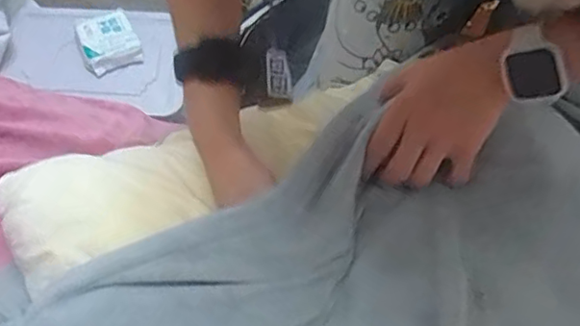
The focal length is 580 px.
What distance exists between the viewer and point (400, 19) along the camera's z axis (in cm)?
64.6

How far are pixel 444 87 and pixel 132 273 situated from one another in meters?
0.295

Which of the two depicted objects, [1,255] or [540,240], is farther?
[1,255]

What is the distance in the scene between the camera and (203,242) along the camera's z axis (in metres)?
0.448

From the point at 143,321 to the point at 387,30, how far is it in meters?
0.401

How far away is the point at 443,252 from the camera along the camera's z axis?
485 mm

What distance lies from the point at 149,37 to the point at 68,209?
655 mm

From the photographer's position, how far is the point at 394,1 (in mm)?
634

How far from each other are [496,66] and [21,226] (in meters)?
0.425

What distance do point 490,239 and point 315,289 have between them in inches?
5.54

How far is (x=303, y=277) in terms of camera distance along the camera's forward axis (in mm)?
459

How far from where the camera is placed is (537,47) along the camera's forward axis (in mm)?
470

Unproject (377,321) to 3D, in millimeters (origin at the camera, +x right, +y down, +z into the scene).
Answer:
(61, 119, 464)

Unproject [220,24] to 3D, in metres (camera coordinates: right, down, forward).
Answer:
(-0.057, -0.110, 0.460)

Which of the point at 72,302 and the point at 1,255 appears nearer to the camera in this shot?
the point at 72,302

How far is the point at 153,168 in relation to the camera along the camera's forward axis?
0.535 metres

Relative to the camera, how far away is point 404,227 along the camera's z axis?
50.0cm

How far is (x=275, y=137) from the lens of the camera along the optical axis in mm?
560

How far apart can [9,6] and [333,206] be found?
875 millimetres

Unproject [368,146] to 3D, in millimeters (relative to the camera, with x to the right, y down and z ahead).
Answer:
(62, -14, 517)
